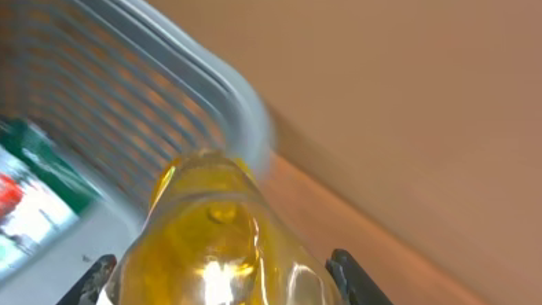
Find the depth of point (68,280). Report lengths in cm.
about 45.6cm
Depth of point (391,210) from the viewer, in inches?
about 26.1in
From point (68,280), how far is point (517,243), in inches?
about 21.2in
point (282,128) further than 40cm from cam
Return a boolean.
true
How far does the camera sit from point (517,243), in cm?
about 59.7cm
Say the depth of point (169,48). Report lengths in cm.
about 35.3cm
